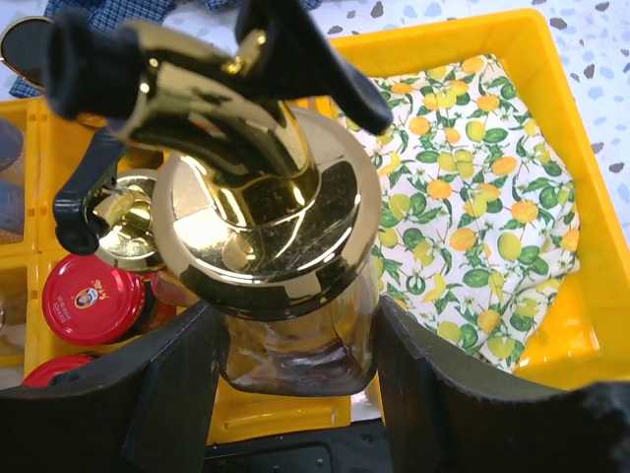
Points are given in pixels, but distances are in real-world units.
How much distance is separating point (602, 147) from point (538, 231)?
179mm

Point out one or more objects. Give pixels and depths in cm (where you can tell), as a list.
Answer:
- red-lidded jar (94,297): 25.0 cm
- clear glass bottle (268,212)

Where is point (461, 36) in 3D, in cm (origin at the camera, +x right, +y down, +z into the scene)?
(14.6, -21.1, 39.6)

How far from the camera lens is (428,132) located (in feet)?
1.32

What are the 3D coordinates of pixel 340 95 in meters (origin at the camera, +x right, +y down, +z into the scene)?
(0.003, -0.026, 0.069)

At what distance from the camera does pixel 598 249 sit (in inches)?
13.92

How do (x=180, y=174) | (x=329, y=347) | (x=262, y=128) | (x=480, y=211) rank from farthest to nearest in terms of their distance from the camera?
(x=480, y=211), (x=329, y=347), (x=180, y=174), (x=262, y=128)

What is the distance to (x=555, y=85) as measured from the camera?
37.2 centimetres

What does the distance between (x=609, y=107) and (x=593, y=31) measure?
10.1cm

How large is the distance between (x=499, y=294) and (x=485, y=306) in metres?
0.02

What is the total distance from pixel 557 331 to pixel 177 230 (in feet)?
1.33

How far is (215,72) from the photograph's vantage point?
6.1 cm

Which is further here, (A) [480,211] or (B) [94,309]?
(A) [480,211]

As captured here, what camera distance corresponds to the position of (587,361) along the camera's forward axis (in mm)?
370

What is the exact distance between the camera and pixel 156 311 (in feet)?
0.92

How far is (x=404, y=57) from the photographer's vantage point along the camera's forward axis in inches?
16.14

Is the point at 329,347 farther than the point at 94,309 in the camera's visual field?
No

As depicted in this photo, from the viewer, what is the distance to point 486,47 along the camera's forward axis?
1.361 ft
